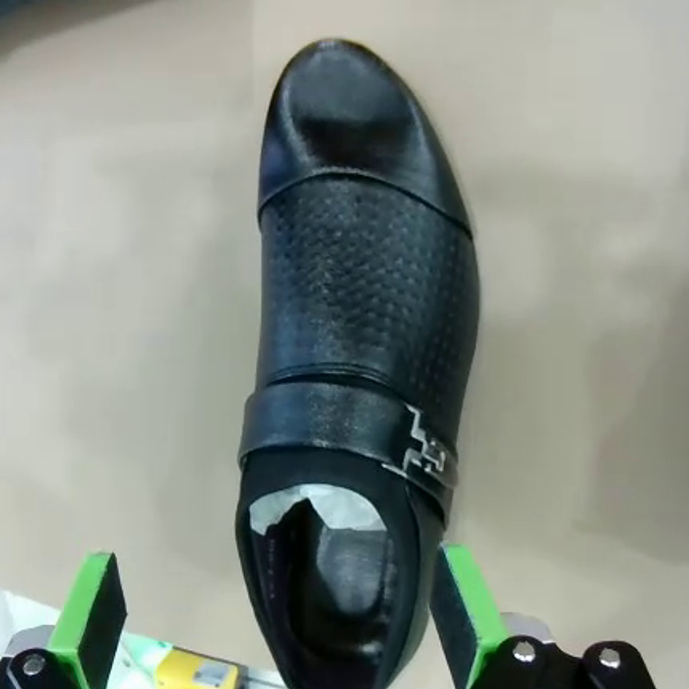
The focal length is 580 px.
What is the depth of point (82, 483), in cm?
35.3
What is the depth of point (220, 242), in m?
0.276
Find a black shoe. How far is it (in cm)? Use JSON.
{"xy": [370, 279], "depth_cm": 19.7}
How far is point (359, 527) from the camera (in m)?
0.212
